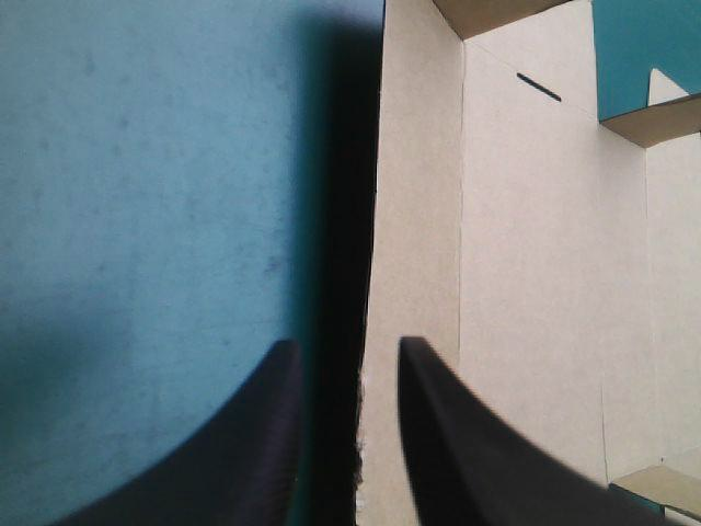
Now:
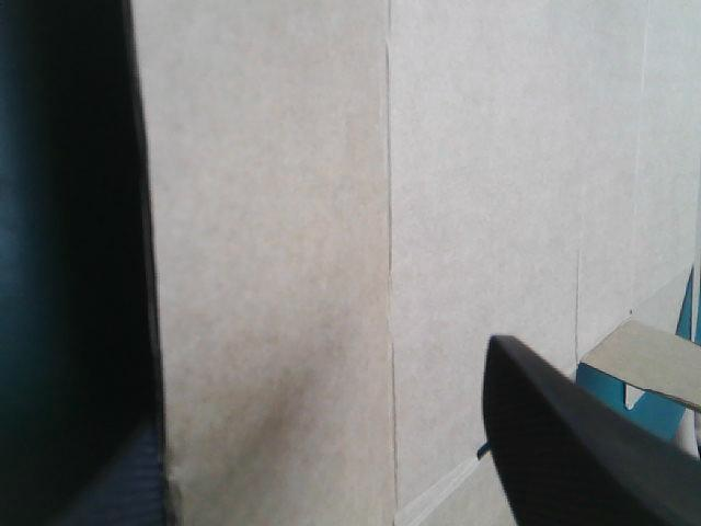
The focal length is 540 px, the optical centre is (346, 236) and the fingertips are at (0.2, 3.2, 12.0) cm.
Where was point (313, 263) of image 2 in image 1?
[420, 318]
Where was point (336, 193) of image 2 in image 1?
[432, 289]
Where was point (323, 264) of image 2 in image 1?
[424, 321]
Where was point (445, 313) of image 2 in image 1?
[493, 393]
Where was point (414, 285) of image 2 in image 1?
[473, 366]
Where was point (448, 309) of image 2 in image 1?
[496, 391]
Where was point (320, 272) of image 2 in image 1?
[422, 324]
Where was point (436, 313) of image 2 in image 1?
[487, 390]
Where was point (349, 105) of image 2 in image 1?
[440, 250]
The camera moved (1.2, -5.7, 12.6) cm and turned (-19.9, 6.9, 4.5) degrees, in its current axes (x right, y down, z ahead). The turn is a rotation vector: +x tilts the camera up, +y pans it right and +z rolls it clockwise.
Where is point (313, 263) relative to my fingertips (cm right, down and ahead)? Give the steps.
Same point in image 1: (420, 318)
Lens distortion: small
Corrected for the turn = (420, 318) rotated by (19.9, -6.9, -4.5) degrees = (353, 125)
Parallax in y = 125 - 263 = -138 px
Pixels from centre = 125 - 236 = -111 px
Depth = (focal length × move down - pixels from centre × move ahead) / parallax = (540 × (-5.7) - (-111) × 12.6) / (-138) = (-3078 - (-1398.6)) / (-138) = -1679.4 / (-138) = 12.2 cm
Right of the camera = (x - centre x) × depth / focal length = (313 - 346) × 12.2 / 540 = -0.7 cm
Down from the camera = (y - centre y) × depth / focal length = (263 - 236) × 12.2 / 540 = 0.6 cm
Offset = (right, down, depth) - fingertips = (-0.7, 0.6, 12.2) - (0.2, 3.2, 12.0) = (-0.9, -2.6, 0.2) cm
Between the fingers? no
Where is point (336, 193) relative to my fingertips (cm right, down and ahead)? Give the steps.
Same point in image 1: (432, 289)
Lens distortion: small
Corrected for the turn = (432, 289) rotated by (19.9, -6.9, -4.5) degrees = (364, 94)
Parallax in y = 94 - 193 = -99 px
Pixels from centre = 94 - 236 = -142 px
Depth = (focal length × move down - pixels from centre × move ahead) / parallax = (540 × (-5.7) - (-142) × 12.6) / (-99) = (-3078 - (-1789.2)) / (-99) = -1288.8 / (-99) = 13.0 cm
Right of the camera = (x - centre x) × depth / focal length = (336 - 346) × 13.0 / 540 = -0.2 cm
Down from the camera = (y - centre y) × depth / focal length = (193 - 236) × 13.0 / 540 = -1.0 cm
Offset = (right, down, depth) - fingertips = (-0.2, -1.0, 13.0) - (0.2, 3.2, 12.0) = (-0.4, -4.2, 1.0) cm
Between the fingers? no
